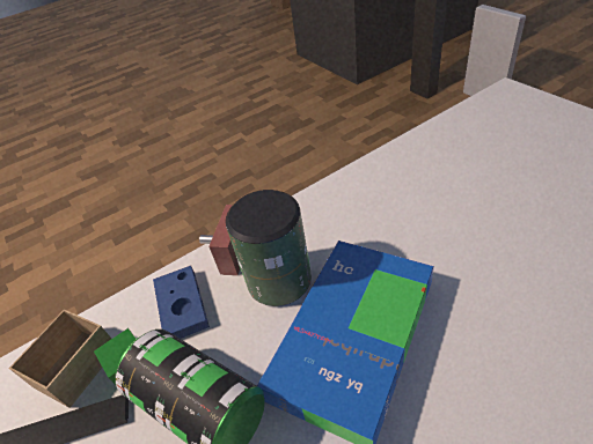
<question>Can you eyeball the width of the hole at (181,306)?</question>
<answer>about 2.3 centimetres</answer>
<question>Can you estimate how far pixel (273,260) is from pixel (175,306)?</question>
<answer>about 14.2 centimetres</answer>
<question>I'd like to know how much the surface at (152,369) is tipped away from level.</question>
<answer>about 13 degrees</answer>
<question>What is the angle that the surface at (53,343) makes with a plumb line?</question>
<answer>about 0 degrees</answer>
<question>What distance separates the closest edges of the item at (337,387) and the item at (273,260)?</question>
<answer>about 1.3 centimetres</answer>
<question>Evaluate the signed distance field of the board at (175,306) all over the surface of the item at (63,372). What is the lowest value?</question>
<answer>about 5.0 centimetres</answer>
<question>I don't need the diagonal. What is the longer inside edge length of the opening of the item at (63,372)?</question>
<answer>about 6.7 centimetres</answer>
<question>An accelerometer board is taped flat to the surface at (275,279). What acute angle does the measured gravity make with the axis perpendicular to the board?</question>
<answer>about 90 degrees</answer>
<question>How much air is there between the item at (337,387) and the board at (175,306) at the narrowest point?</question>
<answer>about 9.2 centimetres</answer>
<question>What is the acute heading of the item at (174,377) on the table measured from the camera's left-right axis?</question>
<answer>about 33 degrees</answer>
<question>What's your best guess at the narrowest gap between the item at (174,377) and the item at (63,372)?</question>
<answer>about 5.6 centimetres</answer>
